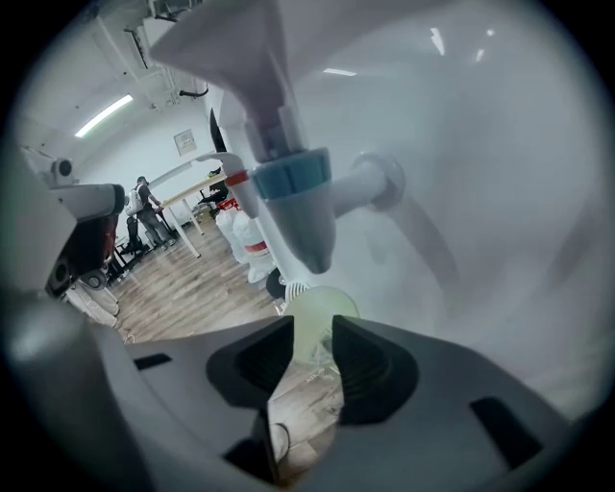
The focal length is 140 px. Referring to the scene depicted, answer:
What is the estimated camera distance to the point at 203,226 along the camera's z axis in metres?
2.619

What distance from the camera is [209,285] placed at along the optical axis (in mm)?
1064

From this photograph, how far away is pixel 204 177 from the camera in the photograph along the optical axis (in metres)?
3.156

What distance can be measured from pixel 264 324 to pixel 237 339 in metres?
0.025

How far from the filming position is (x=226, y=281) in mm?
1076

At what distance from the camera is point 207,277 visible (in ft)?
3.836

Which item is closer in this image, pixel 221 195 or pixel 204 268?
pixel 204 268

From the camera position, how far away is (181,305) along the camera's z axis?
3.009 feet

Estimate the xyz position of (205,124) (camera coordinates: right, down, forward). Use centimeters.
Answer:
(-272.5, -306.2, 259.0)

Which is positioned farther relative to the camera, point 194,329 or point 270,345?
point 194,329

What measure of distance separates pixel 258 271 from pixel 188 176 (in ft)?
12.800

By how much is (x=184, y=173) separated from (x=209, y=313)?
397.8 cm

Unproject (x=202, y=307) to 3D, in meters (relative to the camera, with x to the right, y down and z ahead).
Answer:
(-0.810, 0.476, 0.879)

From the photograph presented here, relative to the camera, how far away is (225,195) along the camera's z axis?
304.9cm

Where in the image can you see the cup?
[317, 310]

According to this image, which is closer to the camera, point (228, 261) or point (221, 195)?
point (228, 261)

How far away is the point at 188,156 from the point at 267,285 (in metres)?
4.193

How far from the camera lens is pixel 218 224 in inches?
40.36

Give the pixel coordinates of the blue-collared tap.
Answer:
[298, 207]
